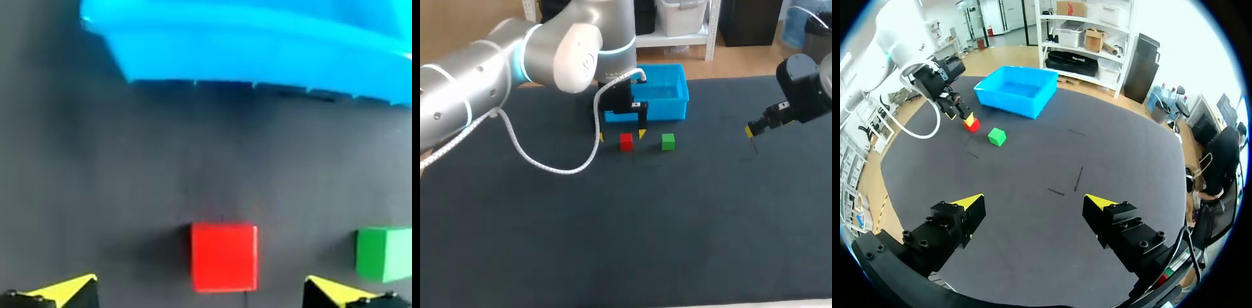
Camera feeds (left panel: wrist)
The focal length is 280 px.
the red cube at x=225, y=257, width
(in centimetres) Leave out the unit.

3.0

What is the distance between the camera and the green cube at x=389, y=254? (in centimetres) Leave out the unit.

12.4

